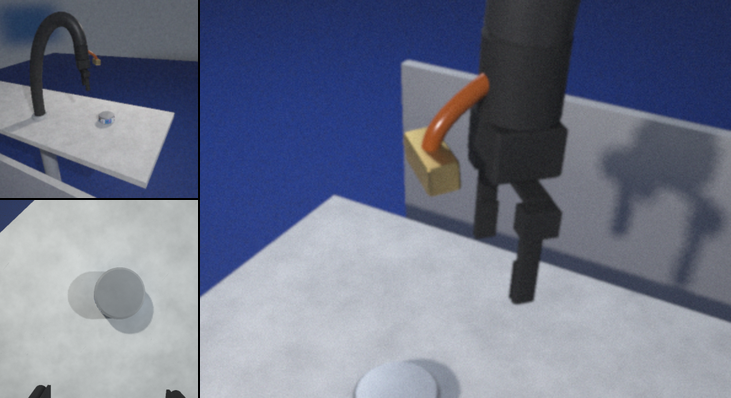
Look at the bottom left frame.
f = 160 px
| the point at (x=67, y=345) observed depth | 28.6 centimeters |
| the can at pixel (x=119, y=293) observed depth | 26.1 centimeters |
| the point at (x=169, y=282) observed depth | 30.1 centimeters |
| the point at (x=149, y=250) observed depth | 30.3 centimeters |
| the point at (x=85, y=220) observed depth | 30.2 centimeters |
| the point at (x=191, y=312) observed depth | 29.9 centimeters |
